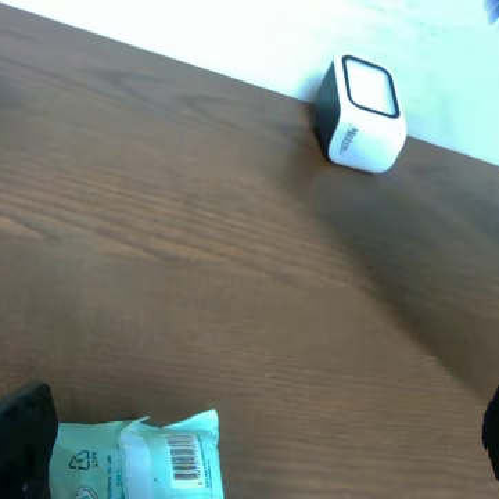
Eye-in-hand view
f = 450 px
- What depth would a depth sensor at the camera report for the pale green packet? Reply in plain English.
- Approximately 7.5 inches.
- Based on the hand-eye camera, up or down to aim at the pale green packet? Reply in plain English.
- Move the hand down.
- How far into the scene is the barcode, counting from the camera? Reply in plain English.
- The camera is 8.2 inches from the barcode.
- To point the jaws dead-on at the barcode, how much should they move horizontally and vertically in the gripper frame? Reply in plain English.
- 1.5 inches to the left and 3.9 inches down, then it's aligned.
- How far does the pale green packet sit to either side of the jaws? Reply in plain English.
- Probably 2.4 inches to the left.
